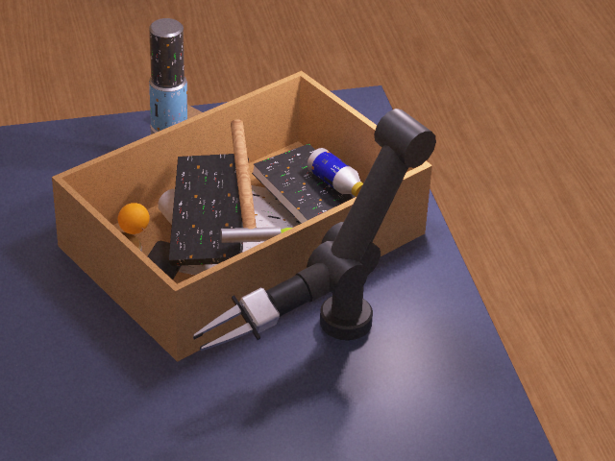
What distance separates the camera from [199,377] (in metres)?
2.784

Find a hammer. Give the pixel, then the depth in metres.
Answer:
[245,196], 2.952 metres

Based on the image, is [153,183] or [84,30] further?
[84,30]

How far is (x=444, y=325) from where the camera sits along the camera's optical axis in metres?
2.910

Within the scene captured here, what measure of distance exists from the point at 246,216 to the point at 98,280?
12.05 inches

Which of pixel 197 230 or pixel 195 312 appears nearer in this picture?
pixel 195 312

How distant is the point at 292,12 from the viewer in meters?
4.962

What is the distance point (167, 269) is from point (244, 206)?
0.642ft

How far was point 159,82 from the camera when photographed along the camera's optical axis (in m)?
3.082

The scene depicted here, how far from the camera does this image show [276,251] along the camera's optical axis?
2.830 m

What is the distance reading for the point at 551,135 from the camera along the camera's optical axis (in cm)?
449.8

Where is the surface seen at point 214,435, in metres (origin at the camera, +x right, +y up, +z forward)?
(-0.158, -0.350, 2.679)

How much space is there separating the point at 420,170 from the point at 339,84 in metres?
1.709

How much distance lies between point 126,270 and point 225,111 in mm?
461

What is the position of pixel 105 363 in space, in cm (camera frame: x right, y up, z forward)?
(-36.1, -23.8, 280.4)

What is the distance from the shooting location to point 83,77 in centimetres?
464.9

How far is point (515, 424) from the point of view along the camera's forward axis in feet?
8.932

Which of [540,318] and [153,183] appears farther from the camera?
[540,318]
